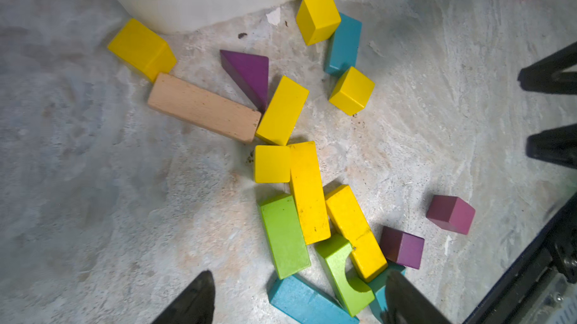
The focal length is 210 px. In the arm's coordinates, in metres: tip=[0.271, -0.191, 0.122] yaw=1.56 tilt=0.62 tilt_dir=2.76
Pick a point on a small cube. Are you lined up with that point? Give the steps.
Small cube: at (271, 163)
Where the gripper would land if it went straight down: (274, 233)
Error right in the image ≈ -0.003 m
Error up in the image ≈ 0.054 m
Image right, in the arm's axes = (cos(yaw), sin(yaw)) = (cos(1.56), sin(1.56)) = (0.011, 1.000)
Image up, in the arm's axes = (-sin(yaw), cos(yaw)) = (-1.000, 0.011)
Move = error right × image right + error up × image up = -0.003 × (0.011, 1.000) + 0.054 × (-1.000, 0.011) = (-0.054, -0.002) m
Target = tip + move = (0.271, -0.191) + (-0.054, -0.002) = (0.217, -0.193) m
Distance to move = √((-0.054)² + (-0.002)²) = 0.054 m
Lined up (within 0.02 m)? 0.054 ≥ 0.02, so no
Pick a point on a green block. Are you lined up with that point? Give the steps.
Green block: at (283, 237)
Where the gripper would land if it went straight down: (274, 233)
Error right in the image ≈ 0.008 m
Error up in the image ≈ -0.004 m
Image right, in the arm's axes = (cos(yaw), sin(yaw)) = (cos(1.56), sin(1.56)) = (0.011, 1.000)
Image up, in the arm's axes = (-sin(yaw), cos(yaw)) = (-1.000, 0.011)
Move = error right × image right + error up × image up = 0.008 × (0.011, 1.000) + (-0.004) × (-1.000, 0.011) = (0.004, 0.008) m
Target = tip + move = (0.271, -0.191) + (0.004, 0.008) = (0.275, -0.183) m
Distance to move = √(0.004² + 0.008²) = 0.009 m
Lined up (within 0.02 m)? 0.009 < 0.02, so yes
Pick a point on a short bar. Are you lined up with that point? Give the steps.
Short bar: at (282, 111)
Where the gripper would land if it went straight down: (274, 233)
Error right in the image ≈ 0.009 m
Error up in the image ≈ 0.102 m
Image right, in the arm's axes = (cos(yaw), sin(yaw)) = (cos(1.56), sin(1.56)) = (0.011, 1.000)
Image up, in the arm's axes = (-sin(yaw), cos(yaw)) = (-1.000, 0.011)
Move = error right × image right + error up × image up = 0.009 × (0.011, 1.000) + 0.102 × (-1.000, 0.011) = (-0.102, 0.010) m
Target = tip + move = (0.271, -0.191) + (-0.102, 0.010) = (0.169, -0.181) m
Distance to move = √((-0.102)² + 0.010²) = 0.102 m
Lined up (within 0.02 m)? 0.102 ≥ 0.02, so no
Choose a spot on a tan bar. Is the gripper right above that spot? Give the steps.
Tan bar: at (203, 108)
Where the gripper would land if it went straight down: (274, 233)
Error right in the image ≈ -0.060 m
Error up in the image ≈ 0.099 m
Image right, in the arm's axes = (cos(yaw), sin(yaw)) = (cos(1.56), sin(1.56)) = (0.011, 1.000)
Image up, in the arm's axes = (-sin(yaw), cos(yaw)) = (-1.000, 0.011)
Move = error right × image right + error up × image up = -0.060 × (0.011, 1.000) + 0.099 × (-1.000, 0.011) = (-0.100, -0.059) m
Target = tip + move = (0.271, -0.191) + (-0.100, -0.059) = (0.171, -0.250) m
Distance to move = √((-0.100)² + (-0.059)²) = 0.116 m
Lined up (within 0.02 m)? 0.116 ≥ 0.02, so no
